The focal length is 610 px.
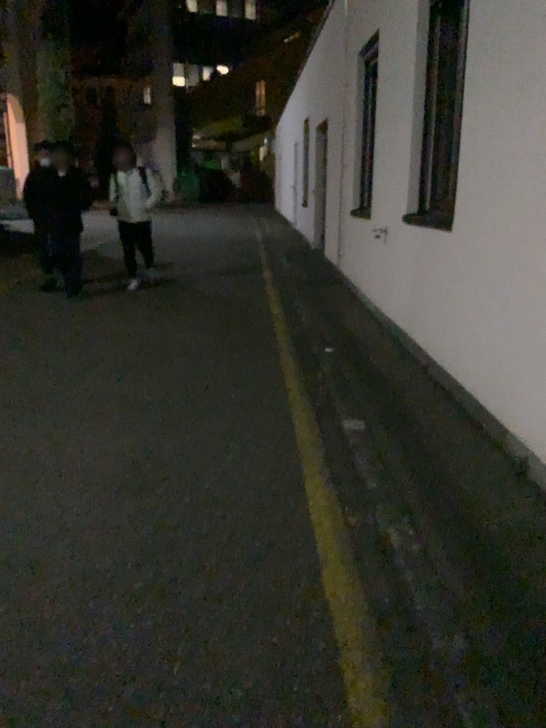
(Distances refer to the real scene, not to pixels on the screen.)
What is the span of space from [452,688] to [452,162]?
3010mm

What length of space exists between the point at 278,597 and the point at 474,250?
2.20 meters

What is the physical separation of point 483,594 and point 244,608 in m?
0.81

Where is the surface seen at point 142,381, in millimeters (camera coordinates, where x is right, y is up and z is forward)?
(-890, -172, 4188)

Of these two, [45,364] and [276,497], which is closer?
[276,497]

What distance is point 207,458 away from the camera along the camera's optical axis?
10.2 feet

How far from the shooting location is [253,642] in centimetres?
188

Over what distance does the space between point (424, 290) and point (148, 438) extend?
222 centimetres

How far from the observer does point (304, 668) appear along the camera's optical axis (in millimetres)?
1790

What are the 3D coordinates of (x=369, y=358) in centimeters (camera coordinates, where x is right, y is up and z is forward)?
(76, -2, 472)

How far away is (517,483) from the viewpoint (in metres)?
2.78

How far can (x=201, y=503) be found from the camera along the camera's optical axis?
267 cm

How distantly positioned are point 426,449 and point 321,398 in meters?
0.95

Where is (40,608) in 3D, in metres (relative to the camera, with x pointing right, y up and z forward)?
(-0.76, -0.82, 1.99)

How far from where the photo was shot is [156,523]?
250 centimetres

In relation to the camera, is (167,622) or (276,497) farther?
(276,497)

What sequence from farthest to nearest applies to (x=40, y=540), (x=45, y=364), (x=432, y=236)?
1. (x=45, y=364)
2. (x=432, y=236)
3. (x=40, y=540)

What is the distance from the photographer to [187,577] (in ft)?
7.12

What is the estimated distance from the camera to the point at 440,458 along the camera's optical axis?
120 inches

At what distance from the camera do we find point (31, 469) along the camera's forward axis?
2926mm

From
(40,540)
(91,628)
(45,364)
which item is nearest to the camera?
(91,628)

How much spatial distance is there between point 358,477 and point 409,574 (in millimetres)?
763

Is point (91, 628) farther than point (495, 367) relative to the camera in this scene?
No
